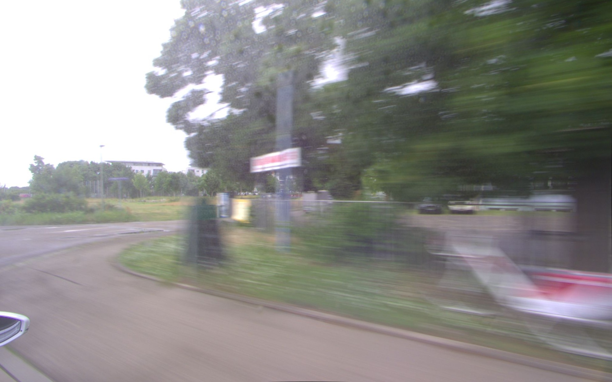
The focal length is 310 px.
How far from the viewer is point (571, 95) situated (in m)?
2.53

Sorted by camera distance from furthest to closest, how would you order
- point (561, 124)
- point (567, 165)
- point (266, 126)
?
point (266, 126)
point (567, 165)
point (561, 124)

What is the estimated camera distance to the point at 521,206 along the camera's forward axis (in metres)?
3.76

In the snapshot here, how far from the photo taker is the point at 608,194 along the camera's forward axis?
3.58 metres

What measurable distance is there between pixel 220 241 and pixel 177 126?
789cm

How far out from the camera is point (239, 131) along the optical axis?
11.2 meters

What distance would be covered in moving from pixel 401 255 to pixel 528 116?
400 cm

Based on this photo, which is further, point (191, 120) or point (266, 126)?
point (266, 126)

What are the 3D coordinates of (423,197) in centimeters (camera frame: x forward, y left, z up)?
(391, -147, -1)

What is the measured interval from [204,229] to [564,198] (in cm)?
489

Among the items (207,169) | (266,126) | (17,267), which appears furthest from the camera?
(207,169)

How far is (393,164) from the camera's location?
5609 millimetres

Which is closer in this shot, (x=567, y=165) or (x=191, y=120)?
(x=567, y=165)

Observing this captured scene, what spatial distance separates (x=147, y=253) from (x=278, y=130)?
493cm

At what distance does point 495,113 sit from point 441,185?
105 cm

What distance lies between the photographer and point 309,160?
31.9 ft

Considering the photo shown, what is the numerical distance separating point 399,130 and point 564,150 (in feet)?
7.40

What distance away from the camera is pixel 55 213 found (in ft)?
68.6

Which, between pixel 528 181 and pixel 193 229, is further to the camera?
pixel 193 229

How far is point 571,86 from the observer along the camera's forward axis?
8.43 feet

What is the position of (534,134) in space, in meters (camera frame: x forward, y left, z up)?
(2.99, -2.18, 0.58)

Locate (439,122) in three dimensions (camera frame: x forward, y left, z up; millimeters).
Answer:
(5084, -2156, 1161)

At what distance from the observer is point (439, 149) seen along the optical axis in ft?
12.8
